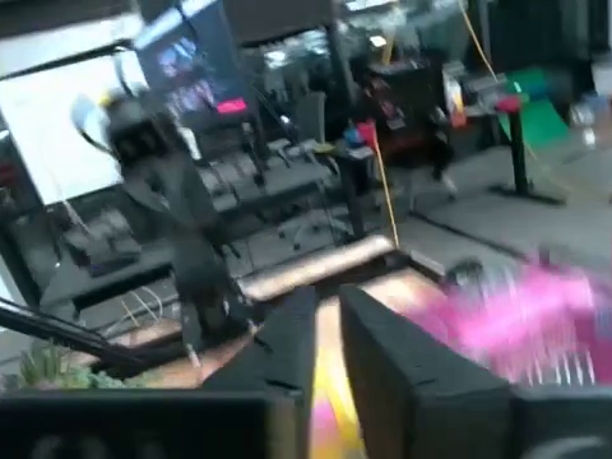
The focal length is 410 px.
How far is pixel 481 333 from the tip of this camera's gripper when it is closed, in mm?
71

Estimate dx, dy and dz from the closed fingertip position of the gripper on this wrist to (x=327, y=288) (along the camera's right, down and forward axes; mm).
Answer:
(32, 93, 676)

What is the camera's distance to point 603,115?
477.7cm

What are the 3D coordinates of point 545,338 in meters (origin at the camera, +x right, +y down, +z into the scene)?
(0.084, 0.038, 0.148)

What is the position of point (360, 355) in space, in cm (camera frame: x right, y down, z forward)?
(1.1, 2.6, 8.6)

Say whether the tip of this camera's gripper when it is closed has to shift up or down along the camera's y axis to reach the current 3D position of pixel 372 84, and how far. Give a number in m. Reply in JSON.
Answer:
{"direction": "up", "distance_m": 0.887}

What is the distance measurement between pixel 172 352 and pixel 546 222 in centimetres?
270.6

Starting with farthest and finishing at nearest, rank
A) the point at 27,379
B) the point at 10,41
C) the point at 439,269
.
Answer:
the point at 10,41
the point at 439,269
the point at 27,379

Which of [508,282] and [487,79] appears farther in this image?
[487,79]

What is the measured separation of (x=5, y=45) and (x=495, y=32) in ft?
14.393

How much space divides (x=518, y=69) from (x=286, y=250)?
129.42 inches

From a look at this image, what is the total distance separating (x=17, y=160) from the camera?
117.58 inches

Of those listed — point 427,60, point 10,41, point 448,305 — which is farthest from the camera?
point 10,41

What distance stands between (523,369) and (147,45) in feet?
4.782

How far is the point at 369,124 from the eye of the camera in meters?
2.630

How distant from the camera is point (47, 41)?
2952 millimetres

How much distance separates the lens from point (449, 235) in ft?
9.444

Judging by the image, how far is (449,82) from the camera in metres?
2.843

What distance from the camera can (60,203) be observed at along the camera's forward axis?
293.3 cm

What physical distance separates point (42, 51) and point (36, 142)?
2.385 ft

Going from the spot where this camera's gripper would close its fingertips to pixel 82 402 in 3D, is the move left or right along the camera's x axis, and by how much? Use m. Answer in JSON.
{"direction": "left", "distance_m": 0.026}

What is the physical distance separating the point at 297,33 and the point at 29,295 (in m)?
3.104

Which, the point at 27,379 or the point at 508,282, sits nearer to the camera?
the point at 508,282

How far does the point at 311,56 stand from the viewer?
12.151 ft

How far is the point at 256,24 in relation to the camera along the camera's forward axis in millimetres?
3450

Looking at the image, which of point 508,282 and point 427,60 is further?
point 427,60

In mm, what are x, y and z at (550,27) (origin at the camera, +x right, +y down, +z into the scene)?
(2593, -2149, 4466)
